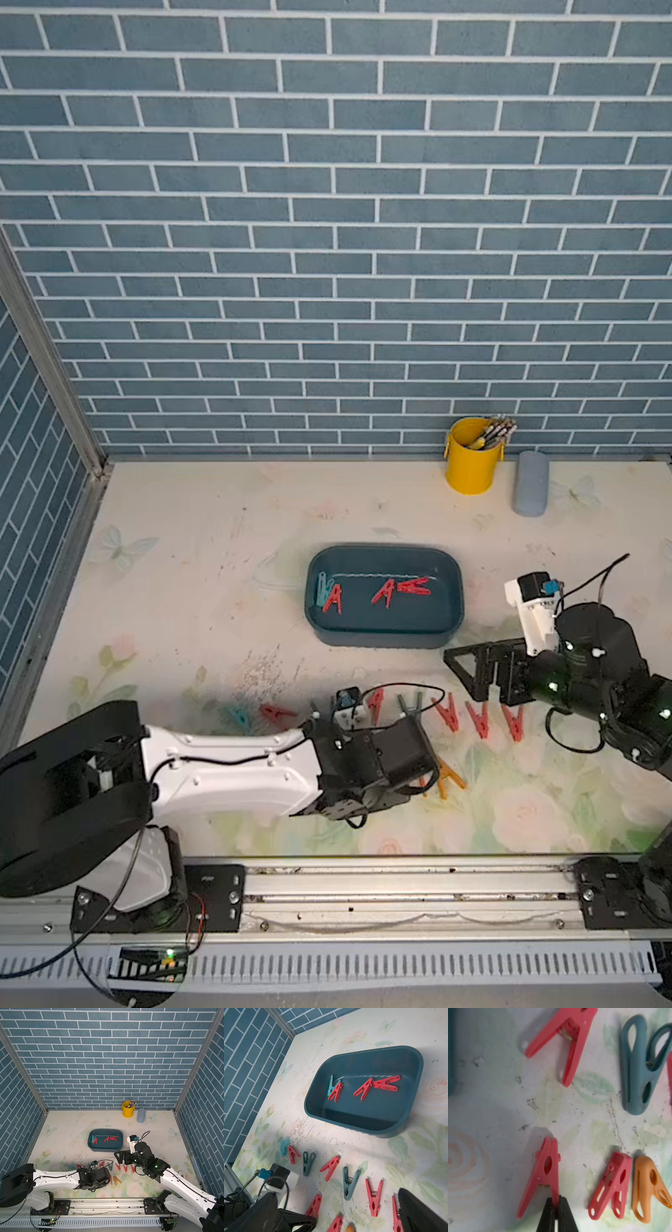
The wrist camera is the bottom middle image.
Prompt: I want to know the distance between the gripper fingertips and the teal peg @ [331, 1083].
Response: approximately 31.5 cm

